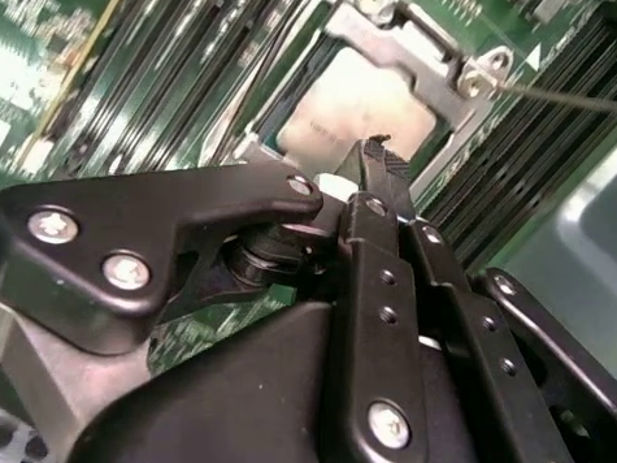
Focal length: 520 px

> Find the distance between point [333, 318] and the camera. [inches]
3.5 inches
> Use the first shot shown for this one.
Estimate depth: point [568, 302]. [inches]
7.1 inches
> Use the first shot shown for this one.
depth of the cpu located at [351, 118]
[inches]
6.4 inches
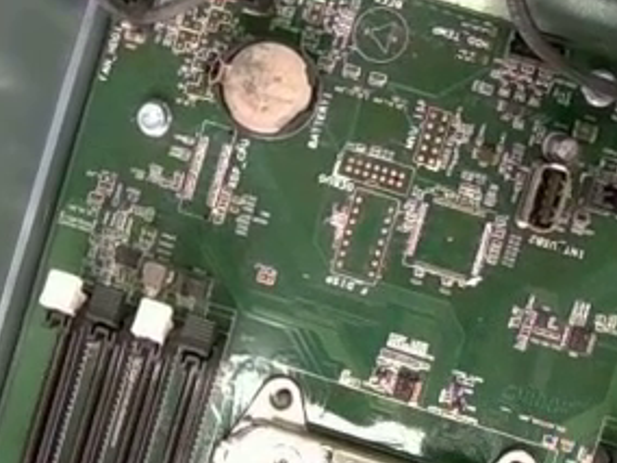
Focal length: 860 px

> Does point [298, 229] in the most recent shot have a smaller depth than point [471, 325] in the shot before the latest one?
no
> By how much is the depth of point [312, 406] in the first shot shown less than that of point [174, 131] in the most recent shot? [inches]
5.0 inches
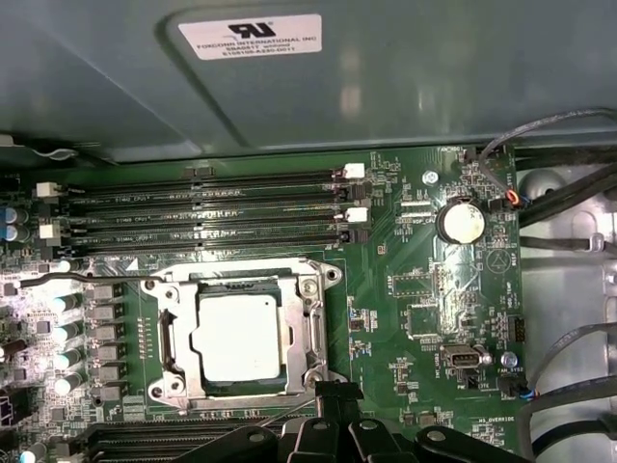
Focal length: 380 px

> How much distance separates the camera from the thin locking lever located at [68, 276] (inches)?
7.7 inches
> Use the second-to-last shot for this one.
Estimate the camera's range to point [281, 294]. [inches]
7.8 inches
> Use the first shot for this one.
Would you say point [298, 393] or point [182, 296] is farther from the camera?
point [182, 296]
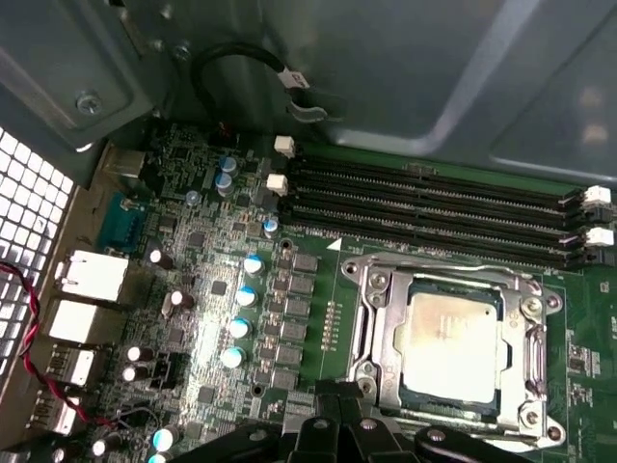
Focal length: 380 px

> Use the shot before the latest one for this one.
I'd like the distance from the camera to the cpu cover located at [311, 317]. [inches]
7.4 inches
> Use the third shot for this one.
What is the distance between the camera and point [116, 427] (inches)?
7.7 inches
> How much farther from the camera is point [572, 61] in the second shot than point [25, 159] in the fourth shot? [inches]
2.3 inches
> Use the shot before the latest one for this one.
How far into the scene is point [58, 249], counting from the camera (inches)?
7.2 inches
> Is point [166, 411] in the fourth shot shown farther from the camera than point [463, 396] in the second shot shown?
no
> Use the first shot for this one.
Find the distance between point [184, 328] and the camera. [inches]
8.2 inches
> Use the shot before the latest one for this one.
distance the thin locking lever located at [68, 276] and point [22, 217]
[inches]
1.5 inches
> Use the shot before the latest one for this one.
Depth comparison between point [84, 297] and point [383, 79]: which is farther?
point [84, 297]
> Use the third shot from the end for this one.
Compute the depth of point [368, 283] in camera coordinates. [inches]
7.7 inches
